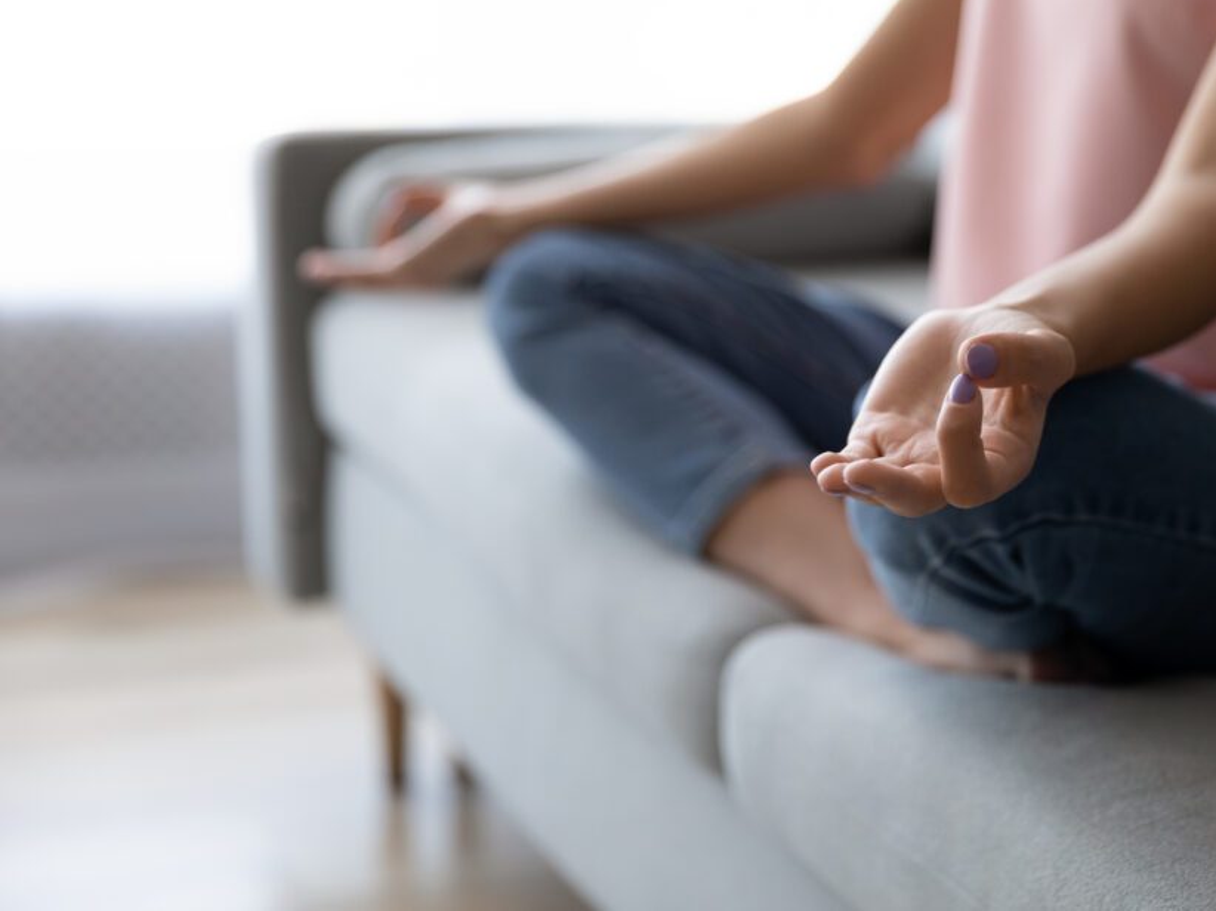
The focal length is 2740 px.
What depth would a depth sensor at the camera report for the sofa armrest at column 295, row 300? approximately 299 cm
